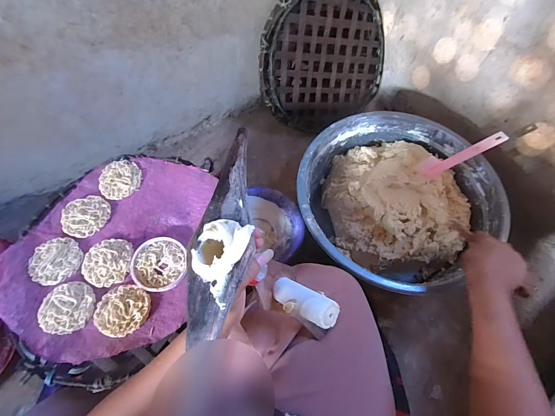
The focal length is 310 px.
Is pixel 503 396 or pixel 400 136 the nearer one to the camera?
pixel 503 396

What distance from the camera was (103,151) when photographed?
0.78 meters

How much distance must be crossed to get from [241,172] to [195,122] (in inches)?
23.12

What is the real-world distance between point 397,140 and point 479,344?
50.0cm

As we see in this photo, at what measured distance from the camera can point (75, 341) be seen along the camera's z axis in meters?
0.45

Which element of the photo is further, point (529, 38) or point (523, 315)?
point (523, 315)

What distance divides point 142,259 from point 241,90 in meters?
0.56

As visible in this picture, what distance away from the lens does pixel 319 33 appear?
0.77 m

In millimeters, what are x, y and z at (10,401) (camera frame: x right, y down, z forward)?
(-505, 365, 581)

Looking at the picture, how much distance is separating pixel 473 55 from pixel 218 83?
600 mm

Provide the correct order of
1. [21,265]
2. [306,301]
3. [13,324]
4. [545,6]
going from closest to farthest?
[306,301]
[13,324]
[21,265]
[545,6]

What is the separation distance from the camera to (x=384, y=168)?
0.70 m

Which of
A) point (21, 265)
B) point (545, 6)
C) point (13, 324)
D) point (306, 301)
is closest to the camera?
point (306, 301)

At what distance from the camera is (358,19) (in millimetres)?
801

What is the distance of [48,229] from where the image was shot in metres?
0.53

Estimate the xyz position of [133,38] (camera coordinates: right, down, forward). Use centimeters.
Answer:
(-29.0, -34.2, 62.0)

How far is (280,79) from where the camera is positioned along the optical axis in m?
0.78

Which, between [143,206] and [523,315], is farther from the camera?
[523,315]

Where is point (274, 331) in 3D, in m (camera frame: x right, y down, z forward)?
(-0.005, 0.195, 0.487)

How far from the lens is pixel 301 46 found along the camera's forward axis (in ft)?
2.52

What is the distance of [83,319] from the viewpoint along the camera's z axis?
457mm

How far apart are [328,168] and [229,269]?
0.56 m

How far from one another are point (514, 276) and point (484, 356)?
124 mm
